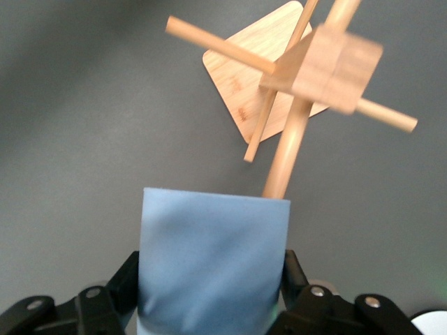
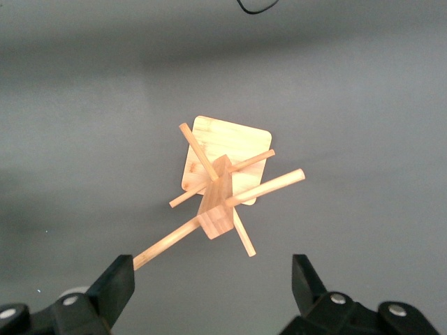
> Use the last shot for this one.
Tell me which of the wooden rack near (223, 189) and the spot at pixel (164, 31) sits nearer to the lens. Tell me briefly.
The wooden rack near (223, 189).
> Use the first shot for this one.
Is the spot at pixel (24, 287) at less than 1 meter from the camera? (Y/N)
Y
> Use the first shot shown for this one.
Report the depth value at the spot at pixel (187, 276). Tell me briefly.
It's roughly 0.120 meters from the lens.
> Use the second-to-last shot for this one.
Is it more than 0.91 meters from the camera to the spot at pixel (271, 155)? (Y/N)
N
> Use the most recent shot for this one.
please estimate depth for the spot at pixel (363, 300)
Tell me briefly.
The camera is 0.621 meters from the spot at pixel (363, 300).
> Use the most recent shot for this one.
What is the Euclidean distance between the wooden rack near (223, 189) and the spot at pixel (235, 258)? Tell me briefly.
~0.380 meters
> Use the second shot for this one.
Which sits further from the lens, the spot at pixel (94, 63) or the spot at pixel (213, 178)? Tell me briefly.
The more distant is the spot at pixel (94, 63).
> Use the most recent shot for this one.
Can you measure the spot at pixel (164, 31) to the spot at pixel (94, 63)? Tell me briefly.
Estimated: 0.157 meters.
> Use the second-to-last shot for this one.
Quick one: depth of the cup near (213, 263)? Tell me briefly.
Somewhere near 0.119 meters.
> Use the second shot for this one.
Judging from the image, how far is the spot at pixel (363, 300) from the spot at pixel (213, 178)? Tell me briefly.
0.531 meters or so.
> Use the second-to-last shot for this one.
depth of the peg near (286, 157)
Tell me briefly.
Maybe 0.138 meters.
